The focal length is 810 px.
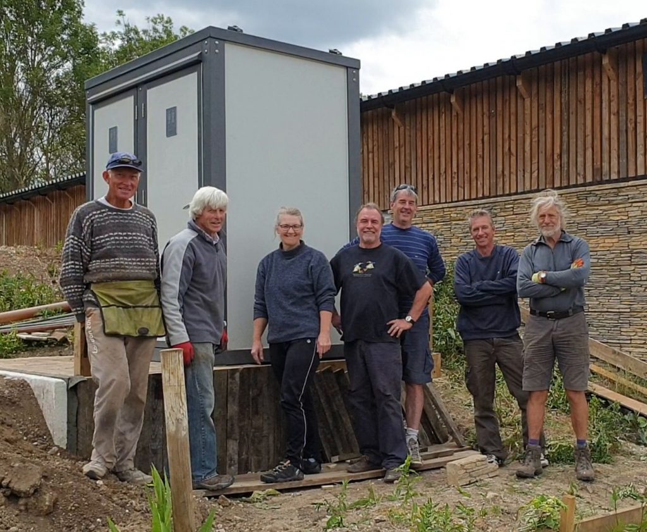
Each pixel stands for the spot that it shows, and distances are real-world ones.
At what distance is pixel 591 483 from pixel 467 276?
5.80 feet

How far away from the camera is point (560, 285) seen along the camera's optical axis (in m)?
5.74

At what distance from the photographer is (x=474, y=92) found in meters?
13.8

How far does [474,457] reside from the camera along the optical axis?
19.7 feet

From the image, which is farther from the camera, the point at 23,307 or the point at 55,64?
the point at 55,64

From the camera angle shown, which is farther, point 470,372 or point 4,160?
point 4,160

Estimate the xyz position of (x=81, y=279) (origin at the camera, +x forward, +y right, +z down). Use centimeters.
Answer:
(498, -148, 9)

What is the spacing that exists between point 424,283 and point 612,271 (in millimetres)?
7061

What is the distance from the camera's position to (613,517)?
4613 mm

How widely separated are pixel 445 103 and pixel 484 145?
1.17 meters

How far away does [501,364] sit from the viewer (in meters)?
6.41

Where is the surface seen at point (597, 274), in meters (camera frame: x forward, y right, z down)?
(12.27, 4.13, 0.12)

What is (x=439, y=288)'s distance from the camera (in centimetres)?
1230

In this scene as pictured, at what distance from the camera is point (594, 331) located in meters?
12.4

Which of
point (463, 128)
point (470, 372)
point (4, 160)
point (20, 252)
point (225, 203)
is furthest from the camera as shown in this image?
point (4, 160)

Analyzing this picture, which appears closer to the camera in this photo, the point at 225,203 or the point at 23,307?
the point at 225,203

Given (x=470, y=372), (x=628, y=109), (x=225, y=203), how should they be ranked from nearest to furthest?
1. (x=225, y=203)
2. (x=470, y=372)
3. (x=628, y=109)

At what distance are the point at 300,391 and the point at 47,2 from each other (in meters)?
29.7

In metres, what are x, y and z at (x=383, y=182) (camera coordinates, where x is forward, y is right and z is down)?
(15.30, 1.13, -1.57)

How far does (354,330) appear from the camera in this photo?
592cm

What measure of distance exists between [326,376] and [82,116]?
89.9 ft

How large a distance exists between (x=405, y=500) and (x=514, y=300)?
82.5 inches

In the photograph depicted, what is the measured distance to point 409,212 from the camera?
6.29 m
